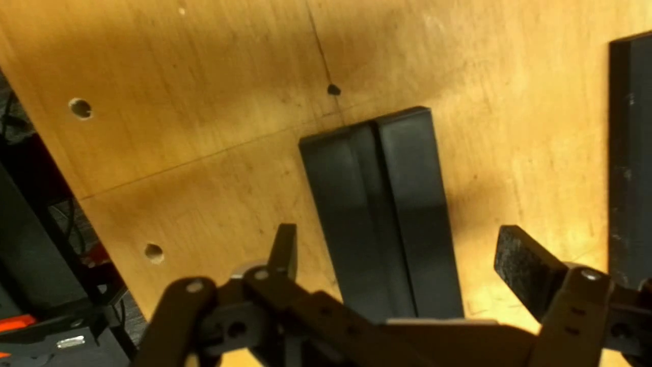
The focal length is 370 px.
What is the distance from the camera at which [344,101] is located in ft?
0.602

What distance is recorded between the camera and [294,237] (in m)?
0.144

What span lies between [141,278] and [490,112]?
0.207 meters

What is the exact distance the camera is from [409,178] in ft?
0.598

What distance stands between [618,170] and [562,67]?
6.4 cm

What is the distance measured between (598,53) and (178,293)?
212 millimetres

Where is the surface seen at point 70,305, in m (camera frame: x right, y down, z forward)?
(-0.209, 0.097, 0.304)

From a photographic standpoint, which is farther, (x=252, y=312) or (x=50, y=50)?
(x=50, y=50)

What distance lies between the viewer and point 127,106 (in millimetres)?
180

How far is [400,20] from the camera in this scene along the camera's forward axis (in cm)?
17.3

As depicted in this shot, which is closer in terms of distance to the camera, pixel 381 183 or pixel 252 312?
pixel 252 312

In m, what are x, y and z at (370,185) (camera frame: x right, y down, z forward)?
(0.022, 0.000, 0.191)

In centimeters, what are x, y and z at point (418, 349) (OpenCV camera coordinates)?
(1.8, 3.2, 7.4)

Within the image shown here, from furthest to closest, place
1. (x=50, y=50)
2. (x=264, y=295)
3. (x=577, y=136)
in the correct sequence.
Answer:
1. (x=577, y=136)
2. (x=50, y=50)
3. (x=264, y=295)

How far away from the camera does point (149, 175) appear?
191mm

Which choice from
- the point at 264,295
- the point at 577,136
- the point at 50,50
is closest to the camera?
the point at 264,295

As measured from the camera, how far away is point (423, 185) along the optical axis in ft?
0.603

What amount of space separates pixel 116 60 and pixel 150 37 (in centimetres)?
1.9

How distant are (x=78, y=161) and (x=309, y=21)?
13.3 cm

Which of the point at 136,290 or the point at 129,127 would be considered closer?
the point at 129,127

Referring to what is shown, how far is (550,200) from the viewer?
0.205 m

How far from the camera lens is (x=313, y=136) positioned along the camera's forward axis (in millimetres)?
184

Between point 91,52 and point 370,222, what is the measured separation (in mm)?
155
